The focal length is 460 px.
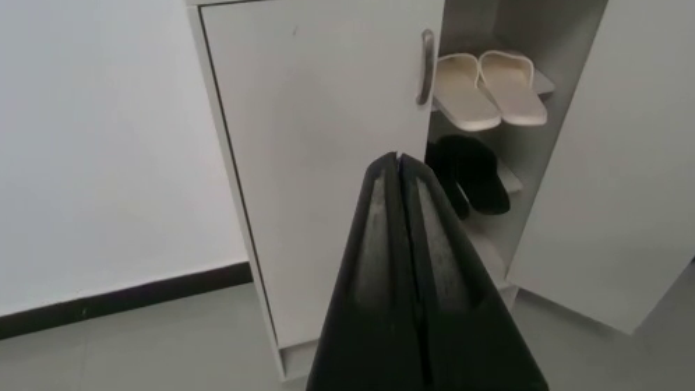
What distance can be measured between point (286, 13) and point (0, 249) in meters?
0.787

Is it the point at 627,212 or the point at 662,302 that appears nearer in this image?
the point at 627,212

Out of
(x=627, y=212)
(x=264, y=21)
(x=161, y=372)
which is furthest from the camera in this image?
(x=161, y=372)

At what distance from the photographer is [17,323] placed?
39.11 inches

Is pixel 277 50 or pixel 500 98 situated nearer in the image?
pixel 277 50

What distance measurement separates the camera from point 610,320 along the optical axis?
0.821 metres

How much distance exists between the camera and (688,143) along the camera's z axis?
58.6cm

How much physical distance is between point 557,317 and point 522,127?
50.2 cm

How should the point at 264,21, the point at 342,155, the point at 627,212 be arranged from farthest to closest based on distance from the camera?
the point at 627,212 → the point at 342,155 → the point at 264,21

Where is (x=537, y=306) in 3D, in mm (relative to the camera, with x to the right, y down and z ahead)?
(446, 259, 1057)

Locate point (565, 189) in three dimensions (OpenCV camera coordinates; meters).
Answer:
(0.353, -0.010, 0.726)

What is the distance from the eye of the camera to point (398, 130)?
1.875 feet

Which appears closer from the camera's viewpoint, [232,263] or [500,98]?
[500,98]

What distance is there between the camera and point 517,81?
2.181 feet

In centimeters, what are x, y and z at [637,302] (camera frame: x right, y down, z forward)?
(49.7, 18.3, 76.8)

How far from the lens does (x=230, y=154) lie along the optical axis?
507 mm

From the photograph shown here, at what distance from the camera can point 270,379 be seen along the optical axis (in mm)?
950

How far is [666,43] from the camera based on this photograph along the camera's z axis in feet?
1.768

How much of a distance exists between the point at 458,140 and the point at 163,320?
0.752 metres

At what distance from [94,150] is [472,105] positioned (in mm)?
628

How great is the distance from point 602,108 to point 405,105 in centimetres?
29.6

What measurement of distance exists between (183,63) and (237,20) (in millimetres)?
354

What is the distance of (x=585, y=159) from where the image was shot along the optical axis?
0.680m
